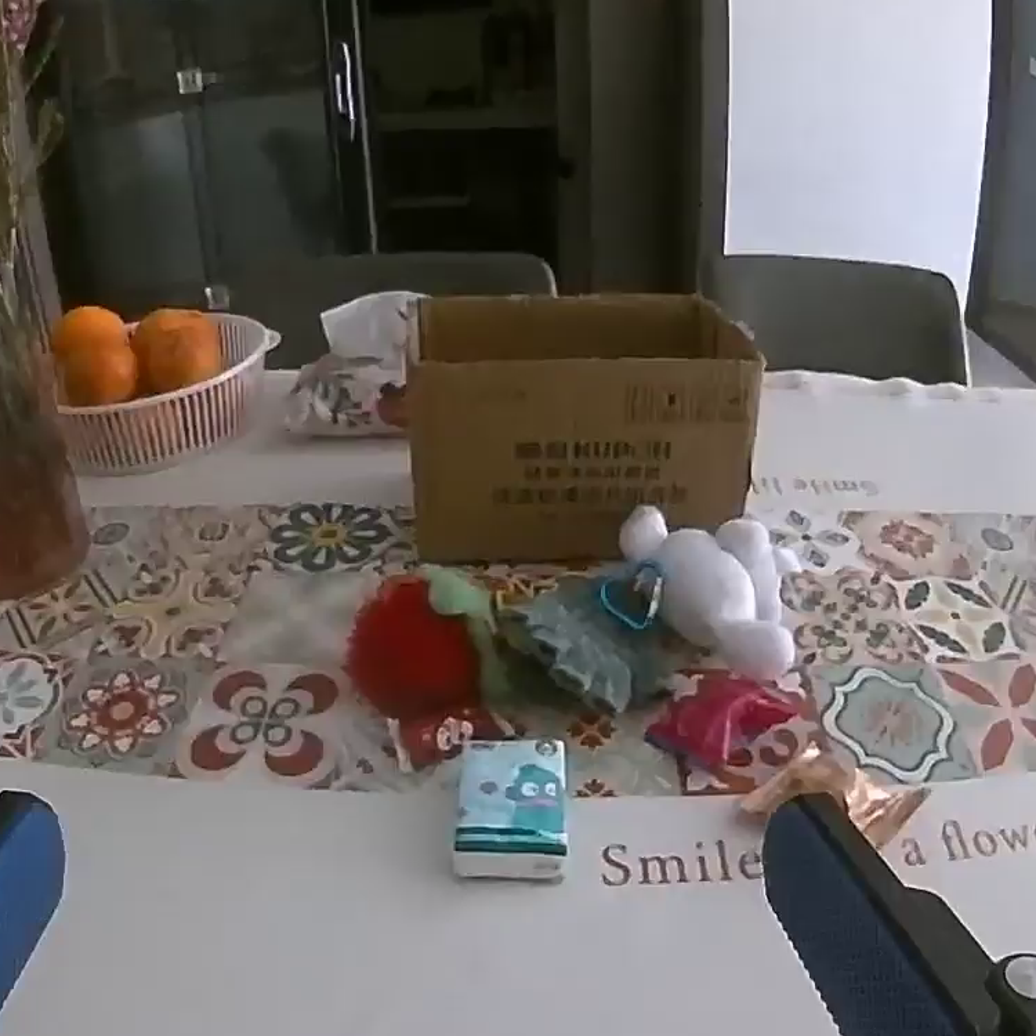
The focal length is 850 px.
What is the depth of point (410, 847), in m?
0.40
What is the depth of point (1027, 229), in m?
2.74
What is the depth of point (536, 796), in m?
0.39
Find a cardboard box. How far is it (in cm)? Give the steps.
Location: (549, 413)
Edges: (409, 430), (755, 425)
Apparent size = sqrt((755 - 409)**2 + (430 - 425)**2) = 346 px
True size ~ 22.9 cm
Distance from the camera = focal length * true size / apparent size = 850 * 22.9 / 346 = 56.3 cm
